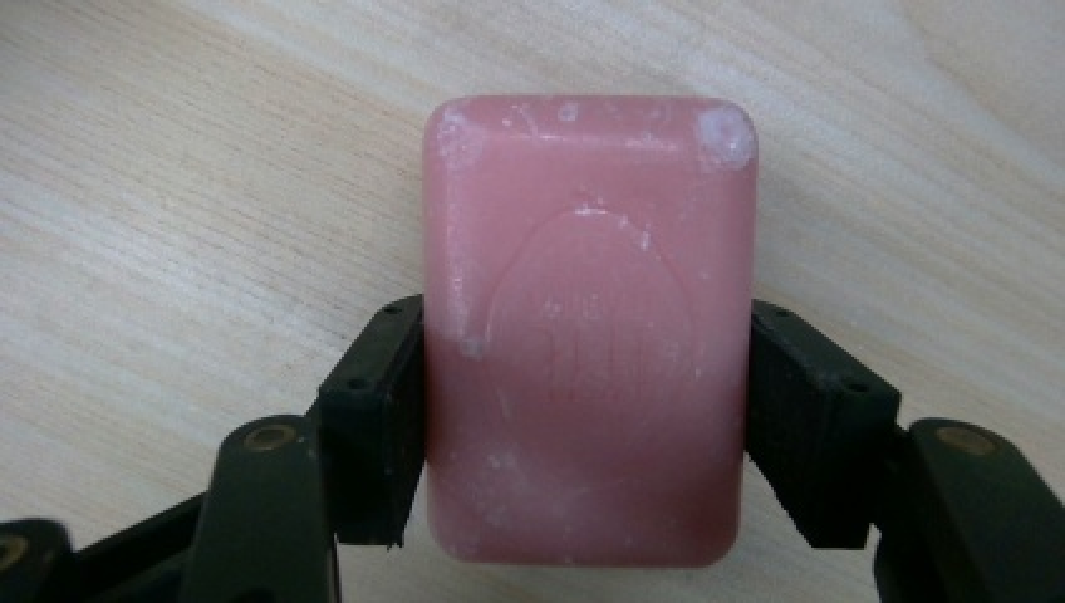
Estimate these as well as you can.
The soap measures 49 mm across.
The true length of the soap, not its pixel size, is 71 mm.
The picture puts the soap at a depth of 78 mm.
